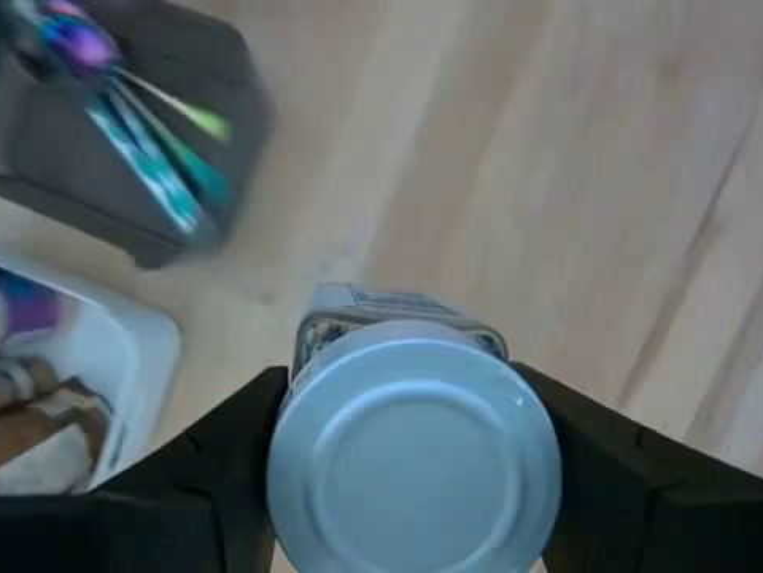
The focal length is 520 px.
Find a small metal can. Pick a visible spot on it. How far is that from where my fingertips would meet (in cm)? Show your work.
Where the fingertips would meet: at (390, 382), depth: about 11.0 cm
Small metal can: at (410, 454), depth: about 7.4 cm
Forward = object depth - fingertip depth = 7.4 - 11.0 = -3.6 cm
Right of the fingertips: about 0.0 cm
Down from the fingertips: about 0.4 cm
Distance = sqrt(forward^2 + right^2 + down^2) = sqrt((-3.6)^2 + 0.0^2 + 0.4^2) = 3.6 cm
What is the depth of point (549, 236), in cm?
32.6
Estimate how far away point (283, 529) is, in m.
0.075
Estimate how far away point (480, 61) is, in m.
0.319
